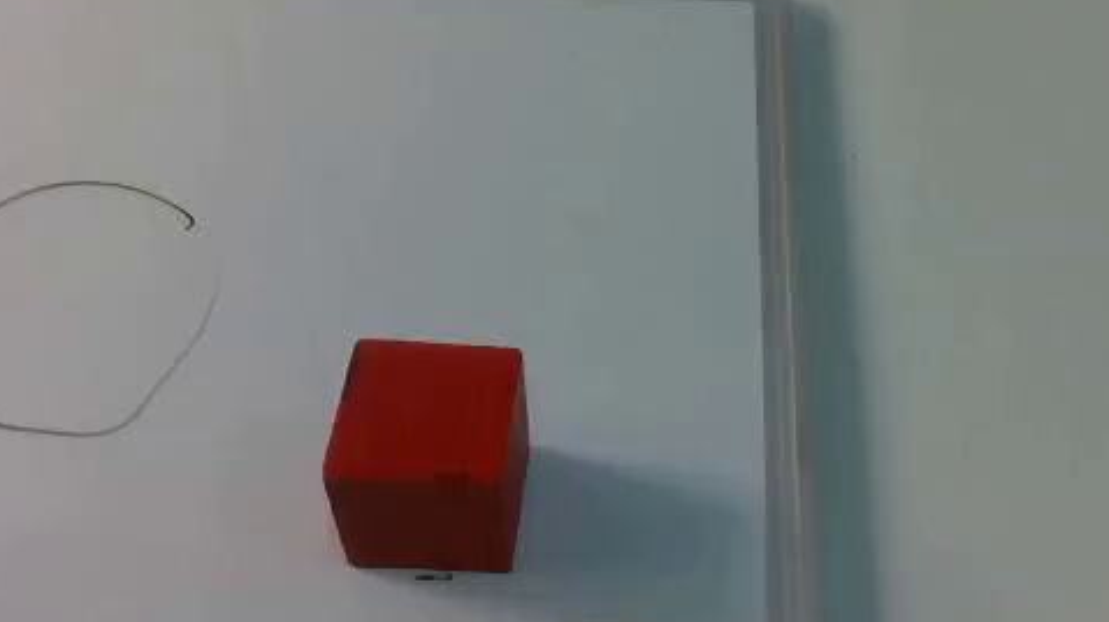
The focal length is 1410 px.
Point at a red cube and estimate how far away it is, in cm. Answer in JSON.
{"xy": [428, 451], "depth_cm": 39.7}
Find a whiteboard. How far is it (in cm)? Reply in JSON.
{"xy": [769, 337], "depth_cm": 49.8}
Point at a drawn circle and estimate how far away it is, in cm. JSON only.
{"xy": [80, 314], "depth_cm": 49.1}
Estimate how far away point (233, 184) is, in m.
0.536
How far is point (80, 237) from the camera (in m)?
0.515
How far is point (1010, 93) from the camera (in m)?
0.596
